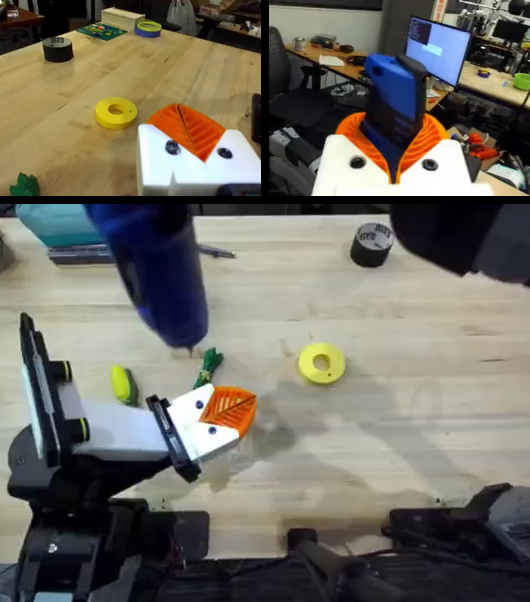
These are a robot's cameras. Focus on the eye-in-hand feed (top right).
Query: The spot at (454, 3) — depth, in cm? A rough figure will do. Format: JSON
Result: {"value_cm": 552}
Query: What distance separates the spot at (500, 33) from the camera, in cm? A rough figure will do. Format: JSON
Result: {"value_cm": 473}
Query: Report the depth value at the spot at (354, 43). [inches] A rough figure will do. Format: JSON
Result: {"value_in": 122}
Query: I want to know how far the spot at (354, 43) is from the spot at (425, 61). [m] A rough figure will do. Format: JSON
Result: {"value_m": 1.74}
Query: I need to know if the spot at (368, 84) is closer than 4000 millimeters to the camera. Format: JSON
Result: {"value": true}
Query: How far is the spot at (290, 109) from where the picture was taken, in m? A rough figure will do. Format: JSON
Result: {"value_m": 1.70}
